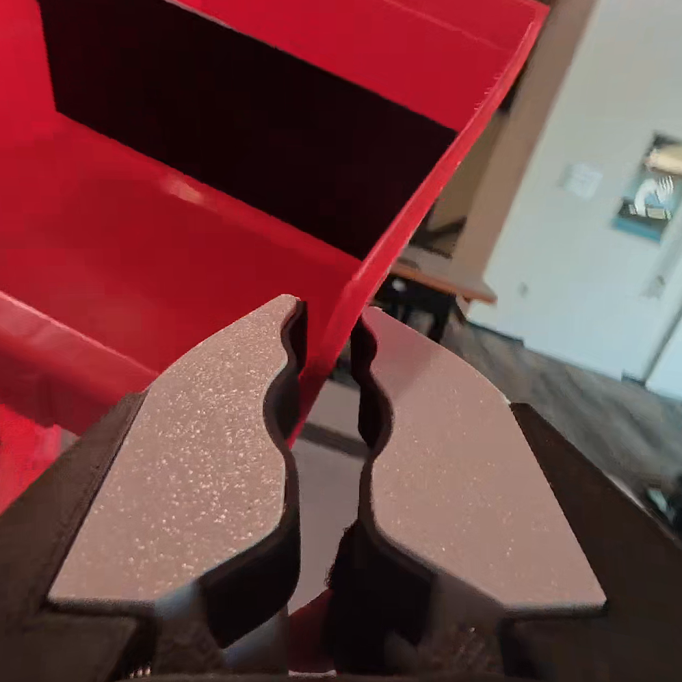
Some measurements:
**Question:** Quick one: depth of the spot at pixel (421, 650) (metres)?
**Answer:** 0.073 m.

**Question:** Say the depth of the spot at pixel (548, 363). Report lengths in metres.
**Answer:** 4.689 m.

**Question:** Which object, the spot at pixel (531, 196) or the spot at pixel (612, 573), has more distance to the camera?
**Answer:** The spot at pixel (531, 196).

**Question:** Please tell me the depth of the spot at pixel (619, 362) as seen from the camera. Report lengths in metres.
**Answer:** 4.943 m.

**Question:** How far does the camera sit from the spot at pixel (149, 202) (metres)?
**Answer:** 0.255 m.

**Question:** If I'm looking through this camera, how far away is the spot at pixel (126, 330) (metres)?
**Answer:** 0.206 m.

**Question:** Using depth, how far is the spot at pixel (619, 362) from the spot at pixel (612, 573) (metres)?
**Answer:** 5.443 m.

